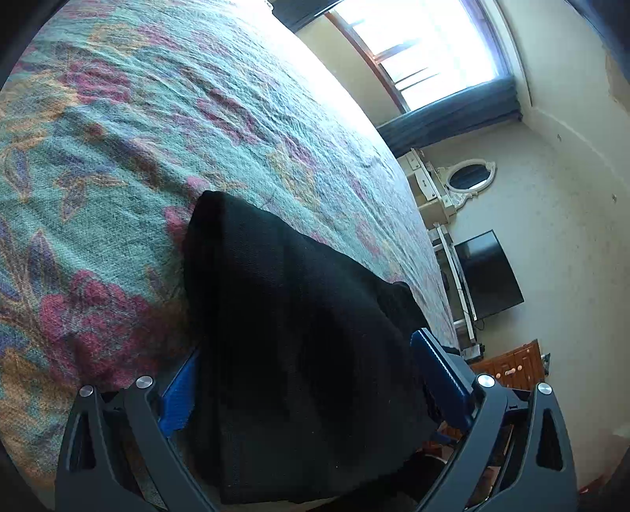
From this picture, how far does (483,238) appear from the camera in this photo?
208.5 cm

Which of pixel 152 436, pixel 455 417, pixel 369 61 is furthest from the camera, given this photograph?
pixel 369 61

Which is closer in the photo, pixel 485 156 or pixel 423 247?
pixel 423 247

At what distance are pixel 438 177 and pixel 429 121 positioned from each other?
85.1 cm

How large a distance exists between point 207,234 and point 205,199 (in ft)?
0.070

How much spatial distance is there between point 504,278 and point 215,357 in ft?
7.836

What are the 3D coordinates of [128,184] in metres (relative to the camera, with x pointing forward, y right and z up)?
(0.090, -0.096, 0.040)

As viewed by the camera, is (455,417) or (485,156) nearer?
(455,417)

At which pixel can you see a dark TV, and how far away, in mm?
(490, 276), 1820 mm

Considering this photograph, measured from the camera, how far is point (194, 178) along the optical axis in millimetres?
130

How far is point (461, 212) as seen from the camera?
2613 mm

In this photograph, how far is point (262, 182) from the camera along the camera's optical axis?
0.187m

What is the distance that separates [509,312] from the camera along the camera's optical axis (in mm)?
1722

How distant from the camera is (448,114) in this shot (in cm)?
261.3

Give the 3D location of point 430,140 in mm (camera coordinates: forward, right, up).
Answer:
(2969, 1715, 1833)

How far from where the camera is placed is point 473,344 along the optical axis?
168.1 centimetres

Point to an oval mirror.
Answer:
(471, 177)

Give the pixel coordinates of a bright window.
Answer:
(425, 43)

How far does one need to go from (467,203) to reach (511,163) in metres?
1.030

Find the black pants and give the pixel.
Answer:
(284,315)

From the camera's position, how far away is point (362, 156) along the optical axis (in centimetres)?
51.0
